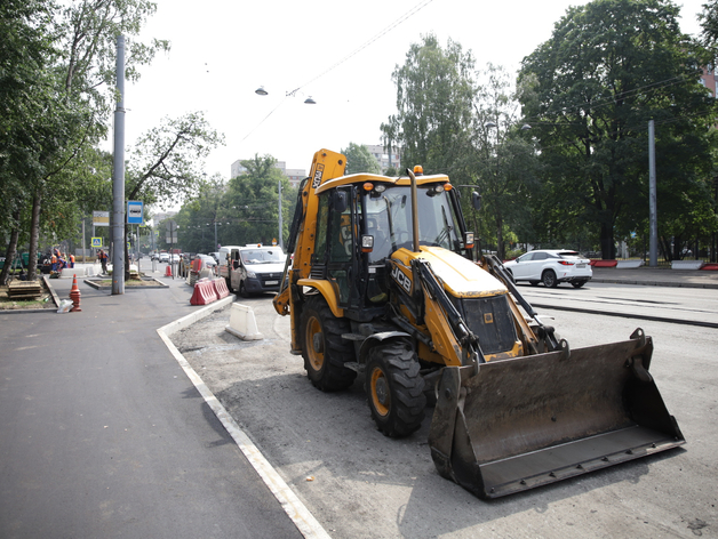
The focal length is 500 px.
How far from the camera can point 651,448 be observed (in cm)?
425

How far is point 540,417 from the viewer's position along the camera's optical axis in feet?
14.4

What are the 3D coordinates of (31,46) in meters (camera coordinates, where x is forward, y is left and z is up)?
(12.48, 8.10, 5.53)

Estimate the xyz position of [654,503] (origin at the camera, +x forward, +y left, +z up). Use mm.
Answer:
(3541, -2074, -1640)

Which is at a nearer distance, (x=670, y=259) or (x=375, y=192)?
(x=375, y=192)

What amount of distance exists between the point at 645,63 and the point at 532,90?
22.3 ft

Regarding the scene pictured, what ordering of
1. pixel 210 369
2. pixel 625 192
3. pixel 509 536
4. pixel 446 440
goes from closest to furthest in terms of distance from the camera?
pixel 509 536 → pixel 446 440 → pixel 210 369 → pixel 625 192

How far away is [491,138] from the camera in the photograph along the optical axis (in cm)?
3491

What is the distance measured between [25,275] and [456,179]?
84.1 ft

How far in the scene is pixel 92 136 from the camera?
2030 cm

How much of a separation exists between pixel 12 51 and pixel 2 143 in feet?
7.54

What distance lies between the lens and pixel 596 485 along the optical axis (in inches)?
149

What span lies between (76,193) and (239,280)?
1014 cm

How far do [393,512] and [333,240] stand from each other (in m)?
3.74

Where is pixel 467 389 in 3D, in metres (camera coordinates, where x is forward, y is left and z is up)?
(3.96, -0.85, -0.95)

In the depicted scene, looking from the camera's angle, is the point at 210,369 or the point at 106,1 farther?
the point at 106,1

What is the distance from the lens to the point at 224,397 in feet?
21.3

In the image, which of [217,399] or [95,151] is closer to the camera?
[217,399]

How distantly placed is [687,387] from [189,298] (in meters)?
16.0

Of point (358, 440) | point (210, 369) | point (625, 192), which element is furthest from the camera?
point (625, 192)

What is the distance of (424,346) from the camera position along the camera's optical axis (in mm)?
5211

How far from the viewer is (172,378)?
728 centimetres

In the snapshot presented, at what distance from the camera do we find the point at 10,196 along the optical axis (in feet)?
48.3
